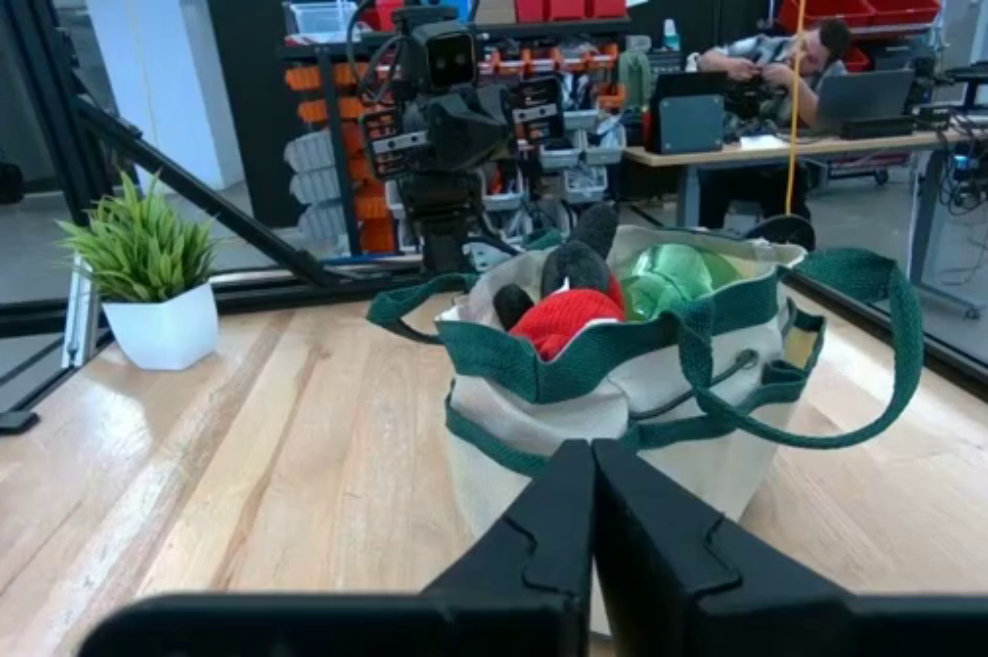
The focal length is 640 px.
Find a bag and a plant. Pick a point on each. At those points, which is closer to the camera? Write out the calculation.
Bag: at (681, 384), depth ≈ 24.0 cm
Plant: at (145, 251), depth ≈ 52.8 cm
Compare the depths: 24.0 < 52.8
Answer: bag
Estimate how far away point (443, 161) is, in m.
0.53
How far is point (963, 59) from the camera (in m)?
4.69
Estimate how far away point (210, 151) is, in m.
5.03
